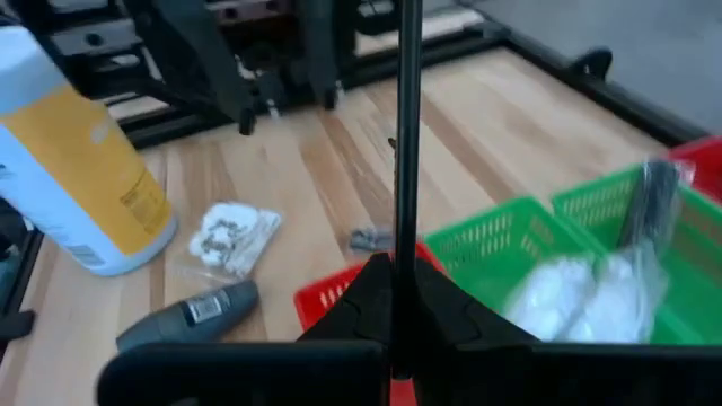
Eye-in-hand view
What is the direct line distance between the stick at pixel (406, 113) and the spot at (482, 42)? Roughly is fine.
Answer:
64 cm
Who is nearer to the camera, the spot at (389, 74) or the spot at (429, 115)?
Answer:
the spot at (429, 115)
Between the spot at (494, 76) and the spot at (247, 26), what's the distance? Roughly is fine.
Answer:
49 cm
